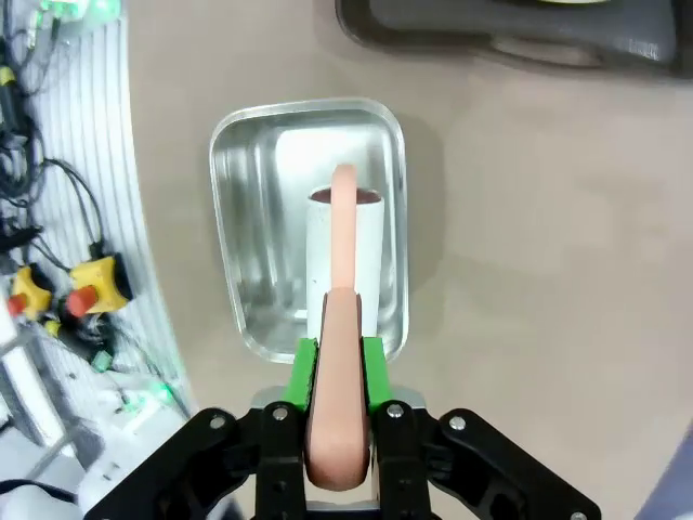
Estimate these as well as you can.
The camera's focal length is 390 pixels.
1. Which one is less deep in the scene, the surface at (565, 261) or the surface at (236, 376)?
surface at (565, 261)
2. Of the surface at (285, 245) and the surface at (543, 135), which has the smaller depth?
surface at (543, 135)
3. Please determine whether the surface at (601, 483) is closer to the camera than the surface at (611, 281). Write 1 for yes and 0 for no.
0
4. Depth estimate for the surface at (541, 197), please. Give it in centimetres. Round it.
27
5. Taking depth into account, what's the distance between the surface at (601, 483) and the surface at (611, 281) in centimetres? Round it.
28
